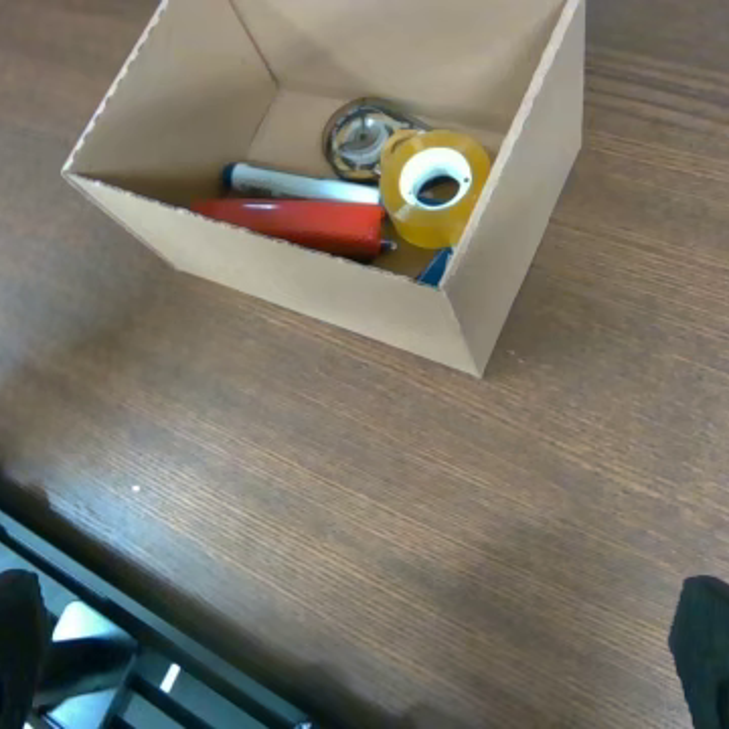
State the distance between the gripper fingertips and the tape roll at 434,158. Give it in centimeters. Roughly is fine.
26cm.

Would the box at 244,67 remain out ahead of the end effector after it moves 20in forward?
No.

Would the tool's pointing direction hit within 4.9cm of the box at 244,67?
No.

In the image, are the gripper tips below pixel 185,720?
No.

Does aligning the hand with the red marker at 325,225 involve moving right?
No.

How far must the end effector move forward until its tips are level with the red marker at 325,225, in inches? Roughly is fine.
10in.

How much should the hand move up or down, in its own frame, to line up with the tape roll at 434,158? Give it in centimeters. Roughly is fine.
Up by 3cm.

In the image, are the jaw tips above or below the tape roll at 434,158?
Below.

